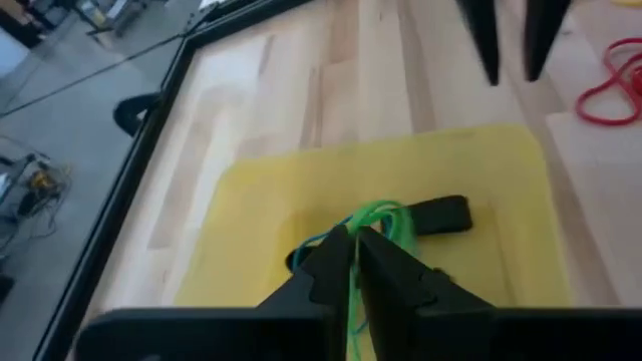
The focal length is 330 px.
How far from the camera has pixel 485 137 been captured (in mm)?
227

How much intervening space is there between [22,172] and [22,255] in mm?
763

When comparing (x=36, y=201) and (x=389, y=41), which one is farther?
(x=36, y=201)

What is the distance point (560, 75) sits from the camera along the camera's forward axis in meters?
0.227

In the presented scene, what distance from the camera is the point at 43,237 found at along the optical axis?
203.6cm

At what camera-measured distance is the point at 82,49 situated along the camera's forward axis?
3.706 meters

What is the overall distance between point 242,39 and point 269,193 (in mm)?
316

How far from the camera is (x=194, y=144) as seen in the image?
375 millimetres

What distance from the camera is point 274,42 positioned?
0.418 m

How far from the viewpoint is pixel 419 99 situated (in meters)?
0.269

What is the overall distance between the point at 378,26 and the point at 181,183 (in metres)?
0.269

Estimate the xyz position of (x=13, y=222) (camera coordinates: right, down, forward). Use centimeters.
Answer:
(-218.9, 27.4, 226.9)

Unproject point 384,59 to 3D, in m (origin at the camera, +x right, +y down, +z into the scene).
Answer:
(0.059, -0.119, 0.313)

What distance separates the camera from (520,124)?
221 mm

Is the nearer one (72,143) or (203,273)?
(203,273)

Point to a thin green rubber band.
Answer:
(380,215)

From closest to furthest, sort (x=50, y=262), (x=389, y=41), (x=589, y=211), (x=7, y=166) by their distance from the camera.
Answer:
(x=589, y=211) → (x=389, y=41) → (x=50, y=262) → (x=7, y=166)

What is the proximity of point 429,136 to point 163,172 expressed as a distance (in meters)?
0.313
